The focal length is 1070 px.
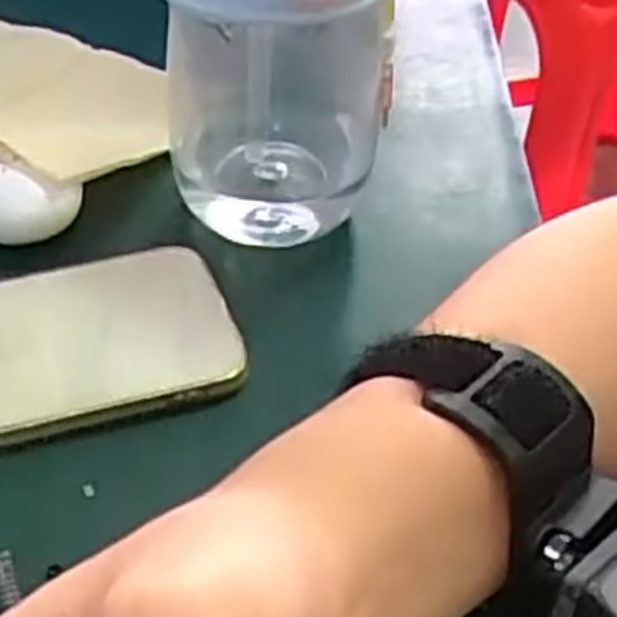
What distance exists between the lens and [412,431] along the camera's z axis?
0.816 feet

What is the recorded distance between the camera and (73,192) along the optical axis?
395 millimetres

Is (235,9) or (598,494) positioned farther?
(235,9)

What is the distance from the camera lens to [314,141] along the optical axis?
42.8 cm

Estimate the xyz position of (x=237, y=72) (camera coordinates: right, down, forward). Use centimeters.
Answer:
(-2.7, -9.1, 40.7)

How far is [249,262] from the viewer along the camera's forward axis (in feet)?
1.34

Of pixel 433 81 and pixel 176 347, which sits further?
pixel 433 81

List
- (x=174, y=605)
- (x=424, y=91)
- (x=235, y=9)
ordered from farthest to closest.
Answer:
1. (x=424, y=91)
2. (x=235, y=9)
3. (x=174, y=605)

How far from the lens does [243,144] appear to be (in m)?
0.42

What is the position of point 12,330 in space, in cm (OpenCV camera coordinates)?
(-10.0, 0.8, 35.7)

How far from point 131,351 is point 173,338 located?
0.01 meters

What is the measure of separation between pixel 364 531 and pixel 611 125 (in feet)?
5.36

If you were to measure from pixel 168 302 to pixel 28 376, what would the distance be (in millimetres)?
56

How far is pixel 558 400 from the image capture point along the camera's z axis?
263mm

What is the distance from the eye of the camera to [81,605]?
0.18m

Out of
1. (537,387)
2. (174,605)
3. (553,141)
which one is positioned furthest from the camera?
(553,141)

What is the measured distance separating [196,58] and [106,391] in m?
0.14

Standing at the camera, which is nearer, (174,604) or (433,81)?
(174,604)

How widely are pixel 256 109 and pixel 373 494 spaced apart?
23.0 cm

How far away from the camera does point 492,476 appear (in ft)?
0.82

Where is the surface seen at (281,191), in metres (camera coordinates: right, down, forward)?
(-0.011, -0.047, 0.423)

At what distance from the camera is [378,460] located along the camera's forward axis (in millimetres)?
237

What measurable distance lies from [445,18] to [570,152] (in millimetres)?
924
